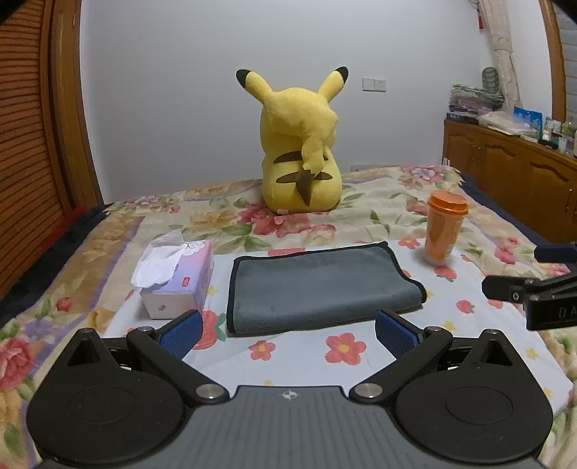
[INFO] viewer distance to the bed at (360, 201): 79 cm
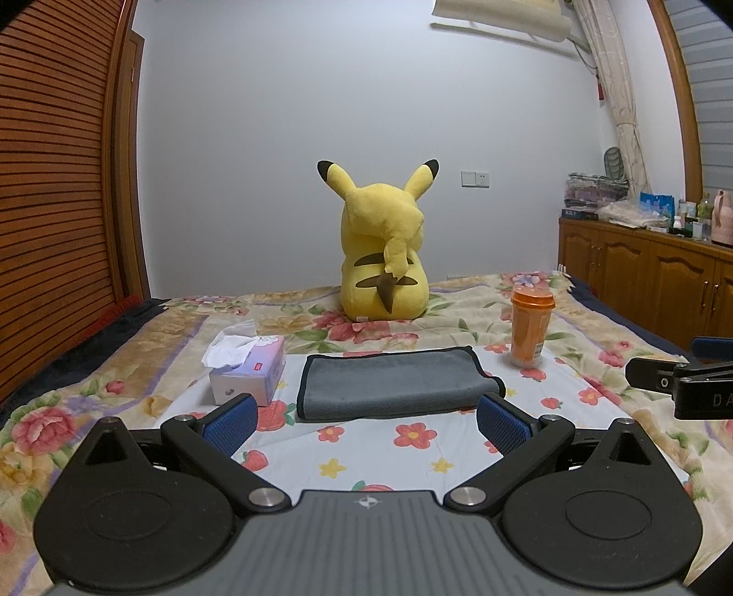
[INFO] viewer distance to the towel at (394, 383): 51 cm
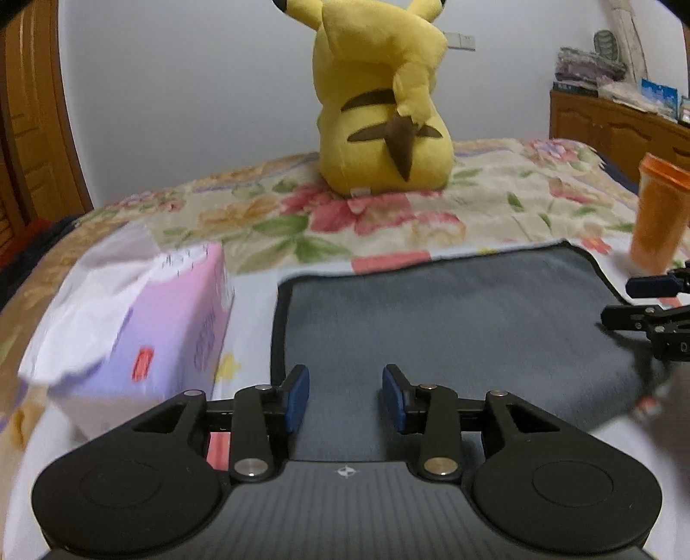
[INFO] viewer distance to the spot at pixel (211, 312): 20 cm
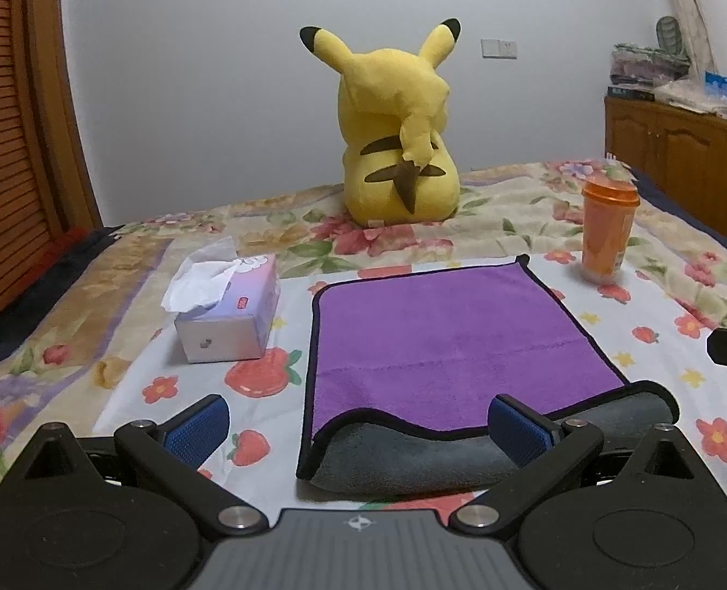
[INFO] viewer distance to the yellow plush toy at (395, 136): 71 cm
